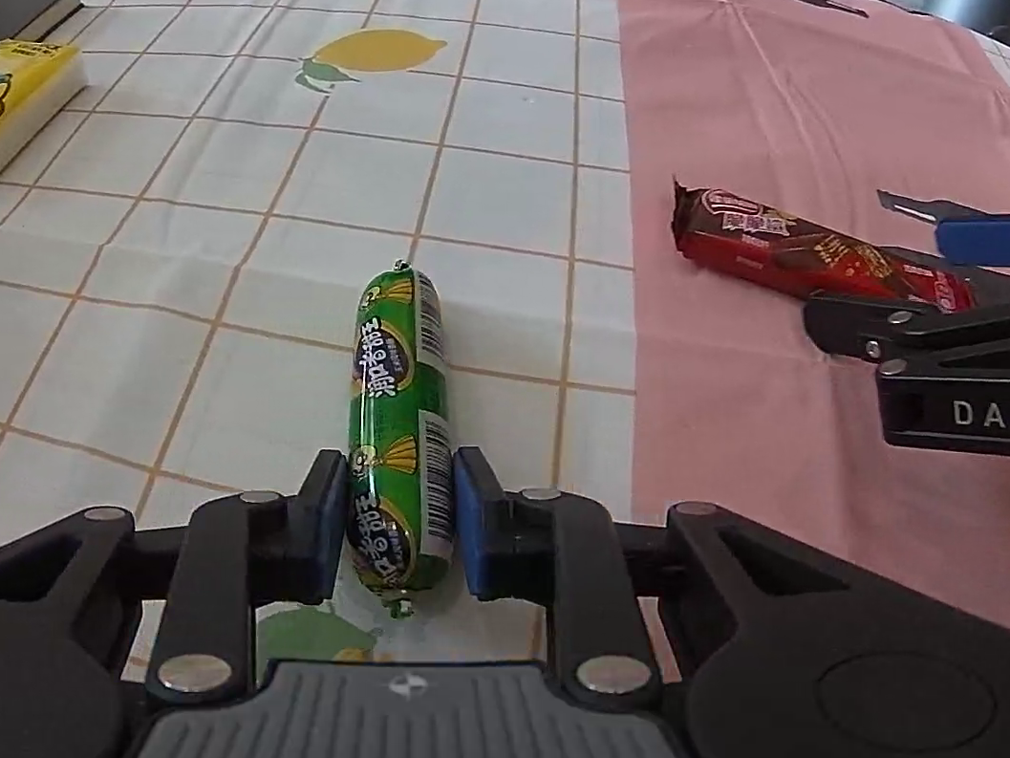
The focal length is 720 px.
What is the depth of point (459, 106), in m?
0.271
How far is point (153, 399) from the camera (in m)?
0.183
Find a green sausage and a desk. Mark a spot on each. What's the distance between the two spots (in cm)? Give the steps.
Green sausage: at (402, 423), depth: about 14.7 cm
Desk: at (214, 194), depth: about 23.7 cm
Offset across the image: about 9.0 cm
Depth offset = 23.7 - 14.7 = 9.0 cm
Straight-line distance = sqrt(offset across the image^2 + depth offset^2) = sqrt(9.0^2 + 9.0^2) = 12.7 cm
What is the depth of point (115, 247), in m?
0.220
